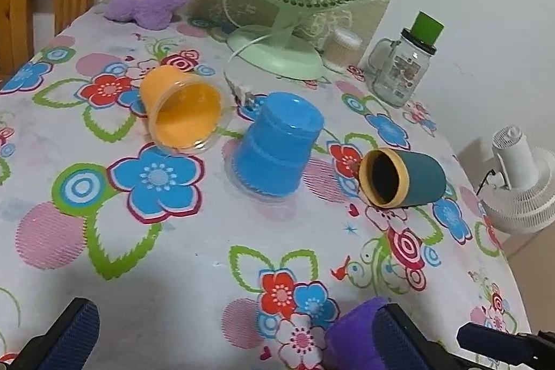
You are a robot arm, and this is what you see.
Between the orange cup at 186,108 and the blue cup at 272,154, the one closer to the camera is the blue cup.
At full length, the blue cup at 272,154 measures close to 9.3 cm.
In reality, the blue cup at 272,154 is 5.9 cm wide.
